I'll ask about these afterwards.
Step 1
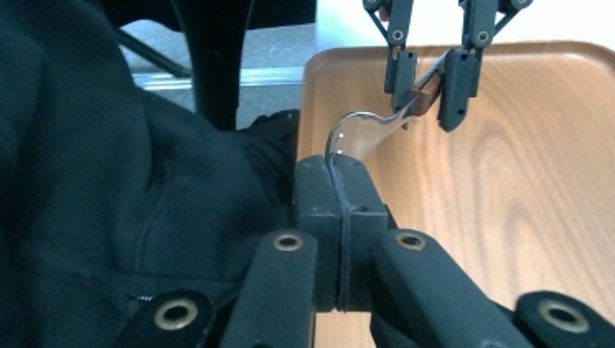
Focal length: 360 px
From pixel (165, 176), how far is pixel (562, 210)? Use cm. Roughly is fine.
26 cm.

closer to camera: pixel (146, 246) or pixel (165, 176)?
Pixel (146, 246).

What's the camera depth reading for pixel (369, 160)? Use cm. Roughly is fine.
26 cm.

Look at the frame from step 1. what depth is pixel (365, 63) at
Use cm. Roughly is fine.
33 cm.

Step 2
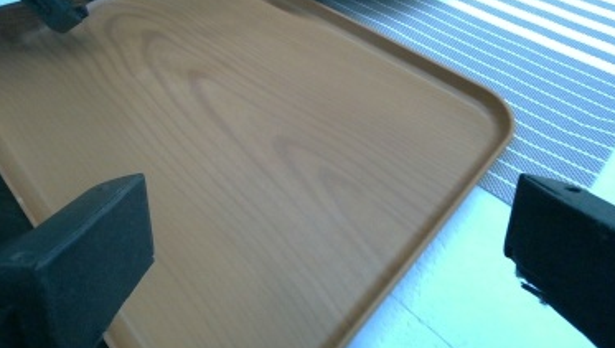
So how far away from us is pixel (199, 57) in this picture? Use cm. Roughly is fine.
29 cm.

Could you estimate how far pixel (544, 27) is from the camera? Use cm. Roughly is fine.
30 cm.

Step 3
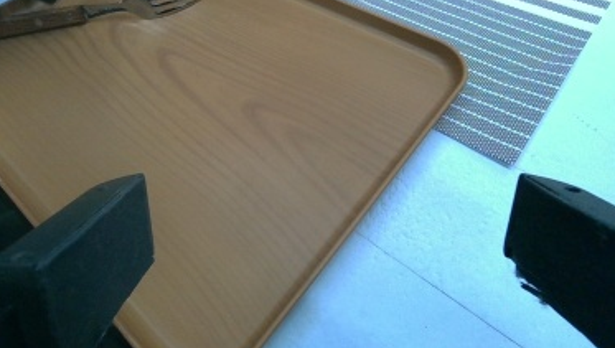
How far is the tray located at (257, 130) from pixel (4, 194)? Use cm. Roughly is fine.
17 cm.

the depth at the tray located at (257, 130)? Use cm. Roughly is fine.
24 cm.

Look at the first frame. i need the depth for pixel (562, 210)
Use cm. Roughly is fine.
23 cm.

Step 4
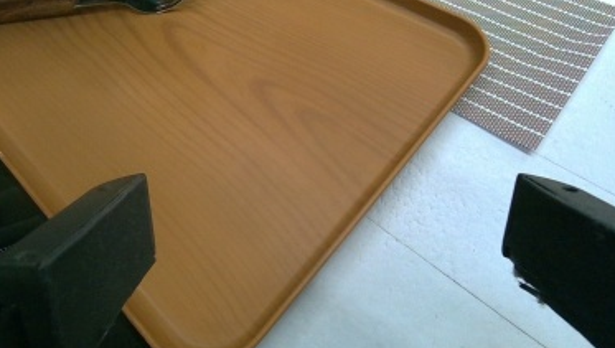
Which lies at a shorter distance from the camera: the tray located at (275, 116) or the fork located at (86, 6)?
The tray.

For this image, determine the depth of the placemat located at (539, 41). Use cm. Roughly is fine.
24 cm.

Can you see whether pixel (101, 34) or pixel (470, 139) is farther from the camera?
Pixel (101, 34).

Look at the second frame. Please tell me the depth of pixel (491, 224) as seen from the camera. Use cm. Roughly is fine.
21 cm.

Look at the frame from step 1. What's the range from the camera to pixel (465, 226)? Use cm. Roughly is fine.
23 cm.

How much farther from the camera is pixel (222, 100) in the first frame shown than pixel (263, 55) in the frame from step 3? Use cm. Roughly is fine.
26 cm.

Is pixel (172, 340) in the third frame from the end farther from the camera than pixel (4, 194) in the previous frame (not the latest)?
No.

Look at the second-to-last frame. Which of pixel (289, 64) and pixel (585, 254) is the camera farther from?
Pixel (289, 64).

